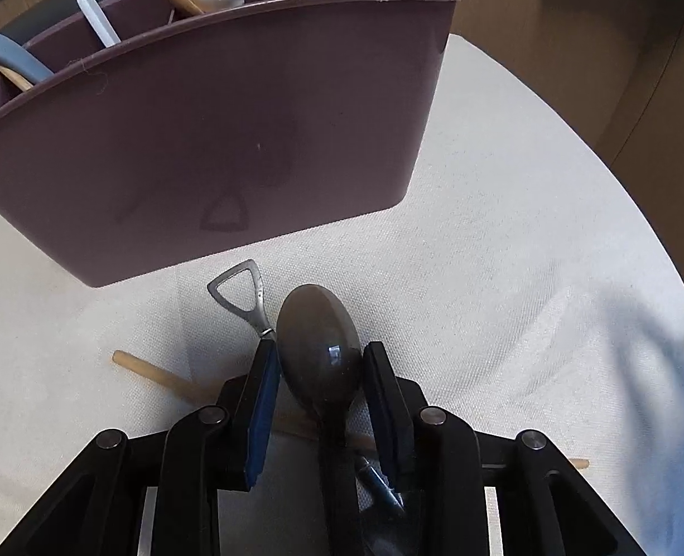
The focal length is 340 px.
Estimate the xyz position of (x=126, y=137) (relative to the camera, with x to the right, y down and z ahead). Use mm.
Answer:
(-63, -41, 80)

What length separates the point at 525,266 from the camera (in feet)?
0.490

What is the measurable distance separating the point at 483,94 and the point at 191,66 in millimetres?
224

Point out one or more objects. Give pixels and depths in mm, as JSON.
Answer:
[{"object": "dark metal spoon", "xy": [318, 341], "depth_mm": 115}, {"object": "bottle opener", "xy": [242, 293], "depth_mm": 141}, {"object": "maroon utensil caddy", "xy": [203, 127], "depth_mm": 89}, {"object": "cream table", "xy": [510, 246], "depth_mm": 155}]

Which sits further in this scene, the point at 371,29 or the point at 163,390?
the point at 163,390

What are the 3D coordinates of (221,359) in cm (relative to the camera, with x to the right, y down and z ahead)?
(-4.7, 3.3, 12.7)

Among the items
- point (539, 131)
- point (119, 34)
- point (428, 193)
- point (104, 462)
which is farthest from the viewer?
point (539, 131)

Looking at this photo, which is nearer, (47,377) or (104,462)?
(104,462)

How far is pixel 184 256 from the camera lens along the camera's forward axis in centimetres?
14.3

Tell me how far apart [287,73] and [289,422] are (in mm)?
115

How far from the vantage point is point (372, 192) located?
147 mm

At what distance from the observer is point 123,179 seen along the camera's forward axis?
0.306ft

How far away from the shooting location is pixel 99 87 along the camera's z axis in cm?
6.2

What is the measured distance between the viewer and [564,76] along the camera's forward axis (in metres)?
0.374

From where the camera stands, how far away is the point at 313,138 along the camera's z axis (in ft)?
0.356

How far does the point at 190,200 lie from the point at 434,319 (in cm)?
10.6

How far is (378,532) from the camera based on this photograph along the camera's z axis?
9.8cm

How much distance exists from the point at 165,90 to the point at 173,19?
0.049 m
